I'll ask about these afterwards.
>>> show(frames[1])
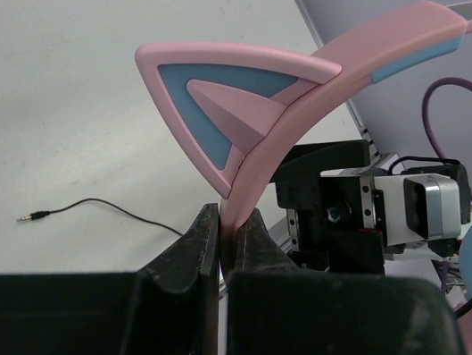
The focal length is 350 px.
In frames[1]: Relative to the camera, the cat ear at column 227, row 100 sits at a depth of 3.7 inches.
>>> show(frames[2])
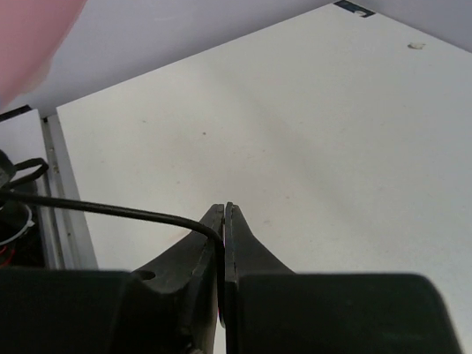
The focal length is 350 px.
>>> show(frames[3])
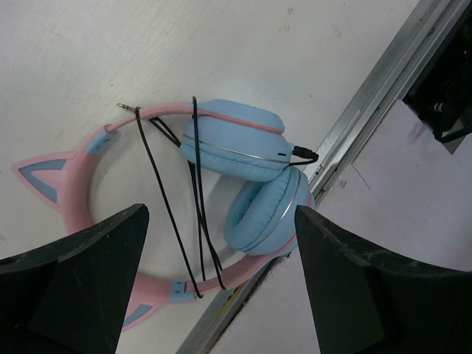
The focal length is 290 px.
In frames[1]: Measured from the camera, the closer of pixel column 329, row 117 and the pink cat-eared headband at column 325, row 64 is the pink cat-eared headband at column 325, row 64.
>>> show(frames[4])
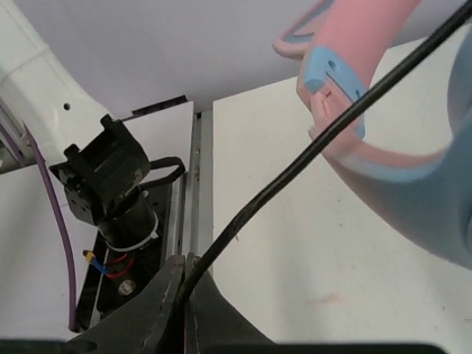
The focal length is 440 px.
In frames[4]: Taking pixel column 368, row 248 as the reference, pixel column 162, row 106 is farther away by 13.3 inches.
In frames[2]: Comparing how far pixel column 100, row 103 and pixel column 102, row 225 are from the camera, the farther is pixel column 100, row 103.
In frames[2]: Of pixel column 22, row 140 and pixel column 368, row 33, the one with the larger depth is pixel column 368, row 33.
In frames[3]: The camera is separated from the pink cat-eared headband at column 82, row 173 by 9.3 inches.
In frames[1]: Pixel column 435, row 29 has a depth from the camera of 3.3 inches.
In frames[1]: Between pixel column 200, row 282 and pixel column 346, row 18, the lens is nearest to pixel column 200, row 282.
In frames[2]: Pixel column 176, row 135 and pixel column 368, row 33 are 17.9 inches apart.
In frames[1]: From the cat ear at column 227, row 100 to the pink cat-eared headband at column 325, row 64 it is 1.1 inches.
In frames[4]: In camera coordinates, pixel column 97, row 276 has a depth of 18.8 inches.
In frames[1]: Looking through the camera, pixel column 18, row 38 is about 17.5 inches away.
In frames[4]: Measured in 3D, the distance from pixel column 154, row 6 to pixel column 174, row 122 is 6.7 inches.
